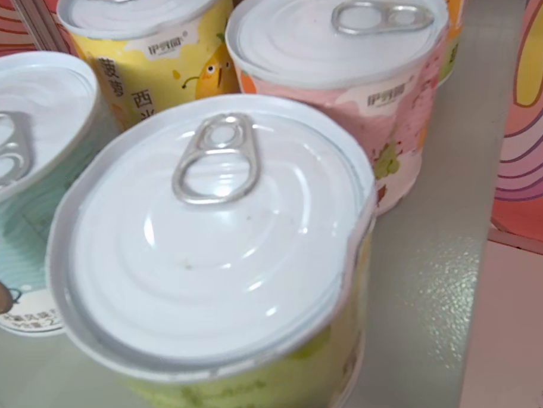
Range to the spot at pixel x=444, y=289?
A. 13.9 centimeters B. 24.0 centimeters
A. 13.9 centimeters
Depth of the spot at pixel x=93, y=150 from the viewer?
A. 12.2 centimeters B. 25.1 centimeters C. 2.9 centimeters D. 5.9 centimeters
A. 12.2 centimeters
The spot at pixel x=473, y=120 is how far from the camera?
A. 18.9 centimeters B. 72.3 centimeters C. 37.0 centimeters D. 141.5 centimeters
A. 18.9 centimeters
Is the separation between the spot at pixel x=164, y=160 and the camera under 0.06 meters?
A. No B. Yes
A. No
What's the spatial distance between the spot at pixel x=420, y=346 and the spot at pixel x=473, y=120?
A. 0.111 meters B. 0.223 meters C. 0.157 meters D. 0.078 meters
A. 0.111 meters
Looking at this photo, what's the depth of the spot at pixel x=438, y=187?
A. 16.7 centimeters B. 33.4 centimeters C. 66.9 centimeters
A. 16.7 centimeters
